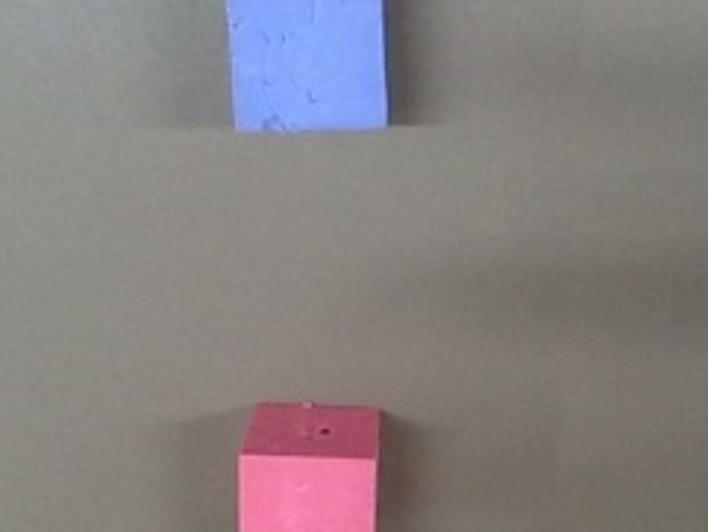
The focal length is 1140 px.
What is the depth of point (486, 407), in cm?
55.2
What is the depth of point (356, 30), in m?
0.450
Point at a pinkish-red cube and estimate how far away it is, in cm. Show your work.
Pixel: (312, 457)
Edge pixels: (238, 488), (373, 493)
Span in the image = √((373 − 238)² + (493 − 488)²) = 135 px
True span ≈ 5.9 cm
Distance = focal length × true span ÷ span in the image = 1140 × 5.9 ÷ 135 = 49.8 cm
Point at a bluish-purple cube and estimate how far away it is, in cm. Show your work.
Pixel: (306, 39)
Edge pixels: (234, 59), (384, 54)
Span in the image = √((384 − 234)² + (59 − 54)²) = 150 px
True span ≈ 6.0 cm
Distance = focal length × true span ÷ span in the image = 1140 × 6.0 ÷ 150 = 45.6 cm
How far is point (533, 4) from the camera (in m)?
0.507
